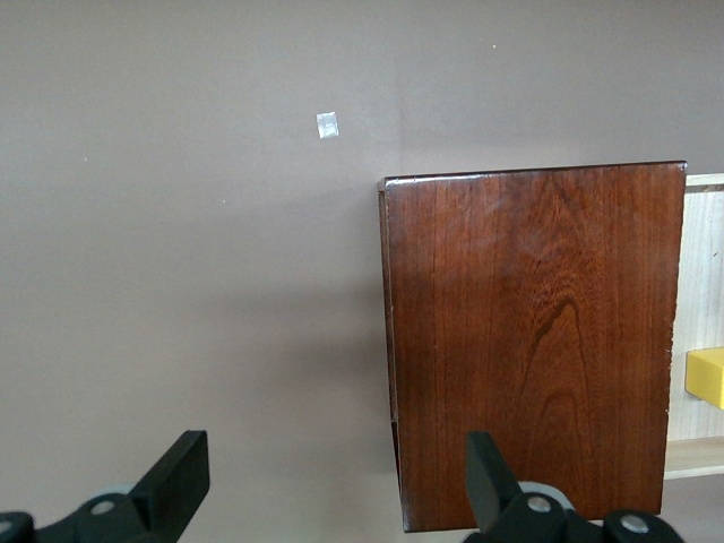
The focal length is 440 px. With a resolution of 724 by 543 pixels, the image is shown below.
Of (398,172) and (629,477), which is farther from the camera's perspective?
(398,172)

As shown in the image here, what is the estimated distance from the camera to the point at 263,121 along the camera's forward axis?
0.549m

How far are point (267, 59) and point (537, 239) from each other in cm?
39.1

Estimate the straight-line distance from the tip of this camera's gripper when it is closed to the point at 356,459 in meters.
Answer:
0.515

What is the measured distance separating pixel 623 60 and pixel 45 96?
72.3 cm

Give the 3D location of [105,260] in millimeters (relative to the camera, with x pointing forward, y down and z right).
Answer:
(577, -21, -344)

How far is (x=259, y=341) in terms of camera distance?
0.601 meters

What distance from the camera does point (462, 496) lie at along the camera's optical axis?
0.419 meters

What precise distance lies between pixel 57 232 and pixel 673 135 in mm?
814

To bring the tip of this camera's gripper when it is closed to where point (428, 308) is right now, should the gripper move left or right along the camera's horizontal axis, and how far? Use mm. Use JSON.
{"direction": "right", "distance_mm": 65}

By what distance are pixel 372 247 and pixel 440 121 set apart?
181 millimetres

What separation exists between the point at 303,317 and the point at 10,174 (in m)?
0.415

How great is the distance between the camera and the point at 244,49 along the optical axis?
533 millimetres

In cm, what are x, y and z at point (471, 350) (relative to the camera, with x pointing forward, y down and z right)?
(39.2, 6.6, 9.4)

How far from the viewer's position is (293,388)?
61.4 cm

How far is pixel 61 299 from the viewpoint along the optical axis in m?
0.585

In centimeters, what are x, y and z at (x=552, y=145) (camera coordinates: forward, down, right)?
(56.2, -16.9, 24.1)

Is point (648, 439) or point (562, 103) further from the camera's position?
point (562, 103)

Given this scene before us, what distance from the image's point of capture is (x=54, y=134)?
54.7 cm

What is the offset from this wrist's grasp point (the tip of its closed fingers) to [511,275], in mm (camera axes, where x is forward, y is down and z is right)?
(216, -63, 137)

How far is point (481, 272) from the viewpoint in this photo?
37.9cm

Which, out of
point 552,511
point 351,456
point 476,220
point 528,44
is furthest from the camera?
point 351,456

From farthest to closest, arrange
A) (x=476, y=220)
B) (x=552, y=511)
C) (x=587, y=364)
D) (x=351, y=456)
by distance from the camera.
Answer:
(x=351, y=456), (x=587, y=364), (x=476, y=220), (x=552, y=511)

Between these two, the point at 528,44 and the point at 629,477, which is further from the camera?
the point at 528,44

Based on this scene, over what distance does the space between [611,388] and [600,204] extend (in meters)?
0.171

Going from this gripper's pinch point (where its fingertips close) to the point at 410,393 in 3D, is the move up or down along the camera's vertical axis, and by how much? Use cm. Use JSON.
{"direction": "down", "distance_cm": 4.4}

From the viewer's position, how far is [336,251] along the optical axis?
22.89 inches
